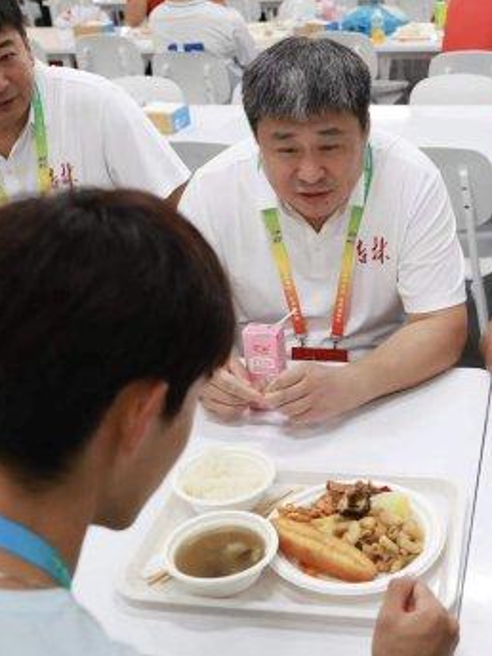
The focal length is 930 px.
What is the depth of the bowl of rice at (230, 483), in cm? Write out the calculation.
Edge pixels: (172, 481), (276, 474)
Real size ≈ 16.8 cm
Apparent size = sqrt((276 - 172)^2 + (481 - 474)^2) = 104 px
Depth = focal length * real size / apparent size = 930 * 16.8 / 104 = 150.2 cm
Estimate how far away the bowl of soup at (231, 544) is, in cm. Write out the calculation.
Edge pixels: (163, 552), (277, 552)
Real size ≈ 16.2 cm
Apparent size = 277 - 163 = 114 px
Depth = focal length * real size / apparent size = 930 * 16.2 / 114 = 132.2 cm
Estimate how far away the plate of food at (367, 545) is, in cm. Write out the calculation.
Edge pixels: (277, 535), (443, 535)
Real size ≈ 24.1 cm
Apparent size = 443 - 277 = 166 px
Depth = focal length * real size / apparent size = 930 * 24.1 / 166 = 135.0 cm
